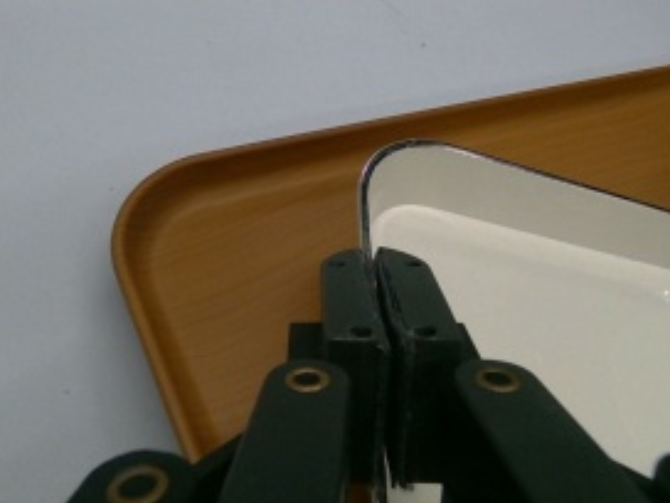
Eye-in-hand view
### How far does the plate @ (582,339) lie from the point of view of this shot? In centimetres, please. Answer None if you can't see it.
16.6

